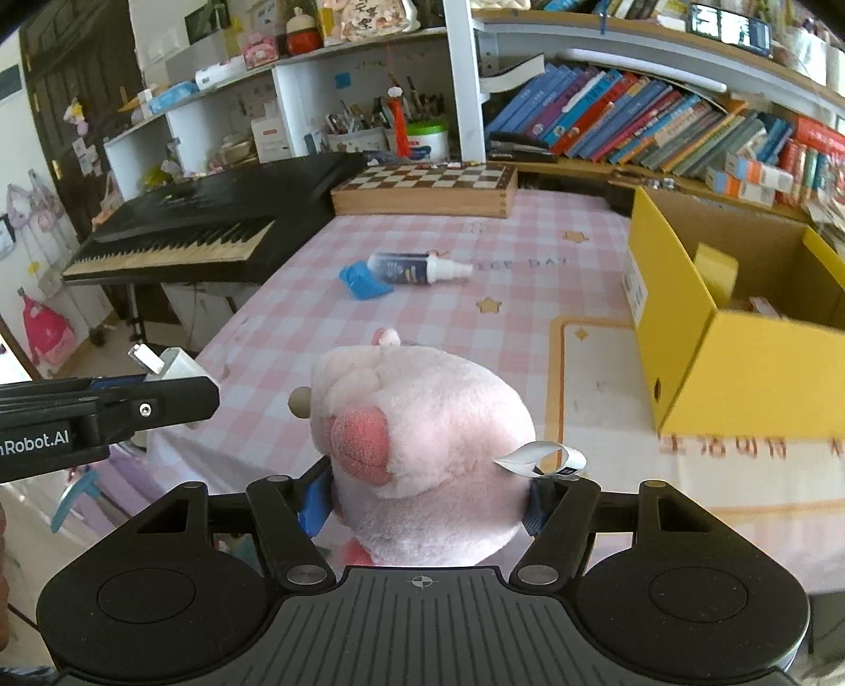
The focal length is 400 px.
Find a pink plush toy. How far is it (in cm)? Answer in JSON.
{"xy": [423, 449], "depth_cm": 8.6}
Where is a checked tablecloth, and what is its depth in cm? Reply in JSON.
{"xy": [296, 296], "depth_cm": 45.2}
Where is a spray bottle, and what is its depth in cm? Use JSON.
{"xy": [418, 268], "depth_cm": 41.5}
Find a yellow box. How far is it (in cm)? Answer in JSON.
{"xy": [697, 338], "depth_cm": 19.9}
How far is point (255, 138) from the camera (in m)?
0.804
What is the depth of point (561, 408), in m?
0.292
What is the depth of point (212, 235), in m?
0.623
